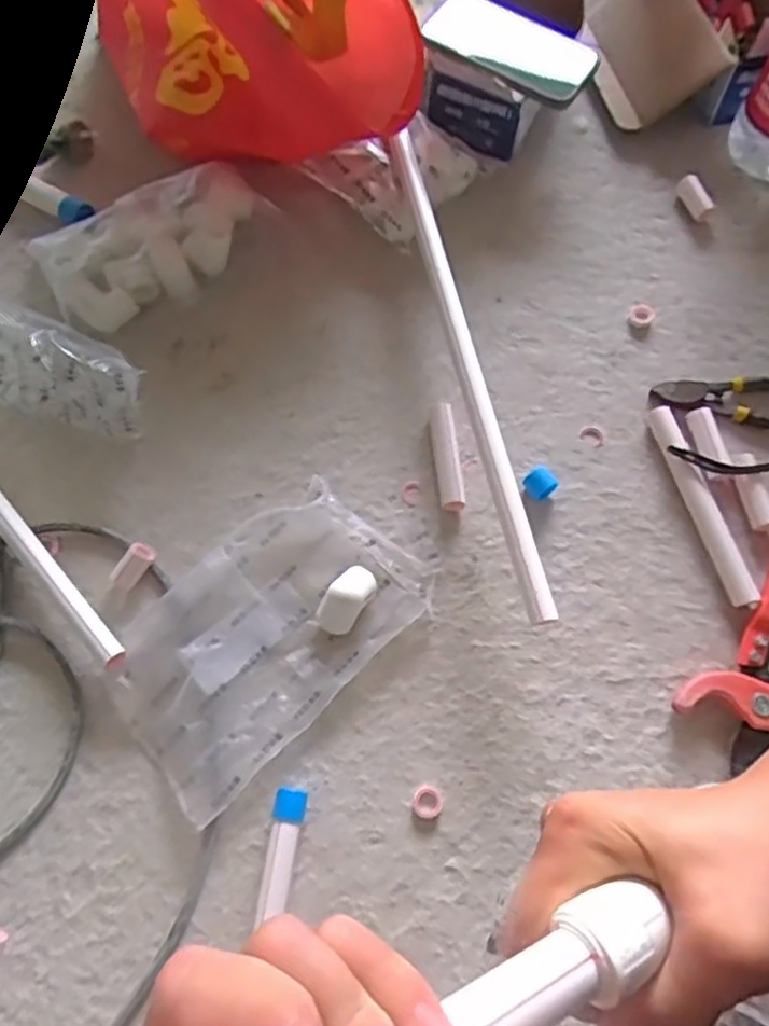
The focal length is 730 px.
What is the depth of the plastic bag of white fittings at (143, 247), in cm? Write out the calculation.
Opposite edges: (55, 300), (259, 198)
Real size ≈ 21.3 cm
Size in pixels = √((259 - 55)² + (300 - 198)²) = 228 px
Distance = focal length × real size / size in pixels = 730 × 21.3 / 228 = 68.2 cm
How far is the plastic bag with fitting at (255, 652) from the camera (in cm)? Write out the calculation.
Opposite edges: (147, 758), (378, 531)
Real size ≈ 24.7 cm
Size in pixels = √((378 - 147)² + (758 - 531)²) = 324 px
Distance = focal length × real size / size in pixels = 730 × 24.7 / 324 = 55.7 cm
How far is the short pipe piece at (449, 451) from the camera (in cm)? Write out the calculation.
Opposite edges: (438, 403), (454, 513)
Real size ≈ 9.3 cm
Size in pixels = √((454 - 438)² + (513 - 403)²) = 111 px
Distance = focal length × real size / size in pixels = 730 × 9.3 / 111 = 61.2 cm
